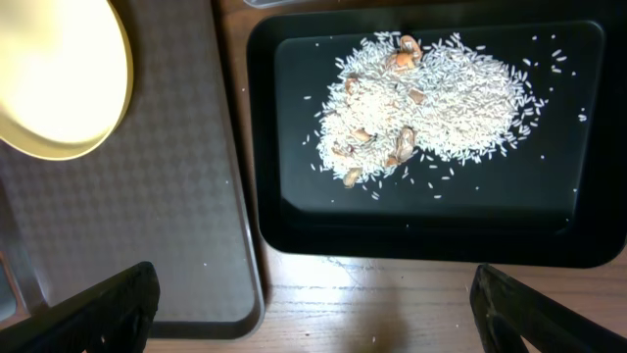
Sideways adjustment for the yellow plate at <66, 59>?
Left: 23.4 cm.
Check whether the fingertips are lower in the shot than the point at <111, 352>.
No.
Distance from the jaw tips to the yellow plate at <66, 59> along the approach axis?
About 24.4 cm.
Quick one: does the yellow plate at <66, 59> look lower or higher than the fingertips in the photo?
Higher.
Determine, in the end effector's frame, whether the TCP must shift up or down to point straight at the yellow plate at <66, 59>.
Up.
